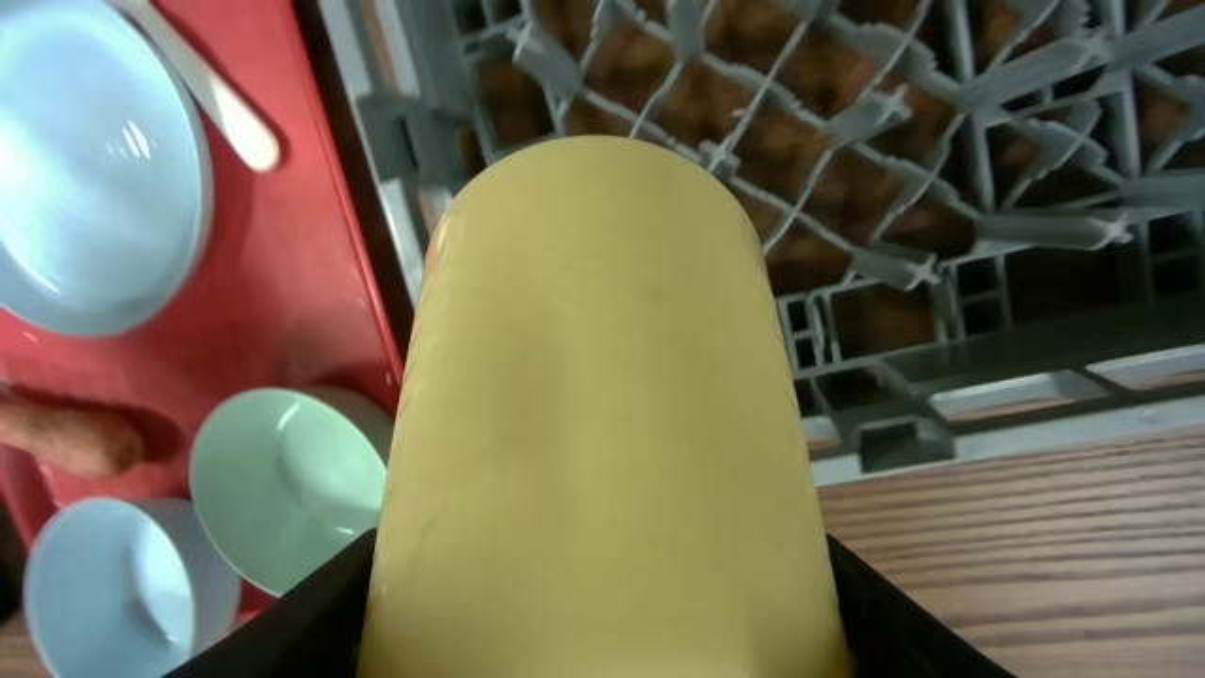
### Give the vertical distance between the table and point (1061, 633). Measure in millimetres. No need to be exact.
0 mm

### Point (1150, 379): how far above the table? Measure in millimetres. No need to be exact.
82 mm

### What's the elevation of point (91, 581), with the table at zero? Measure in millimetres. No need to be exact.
25 mm

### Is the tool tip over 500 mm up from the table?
No

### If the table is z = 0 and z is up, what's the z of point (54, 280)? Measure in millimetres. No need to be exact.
0 mm

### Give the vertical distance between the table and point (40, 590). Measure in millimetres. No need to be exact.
44 mm

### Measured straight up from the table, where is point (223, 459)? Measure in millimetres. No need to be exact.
30 mm

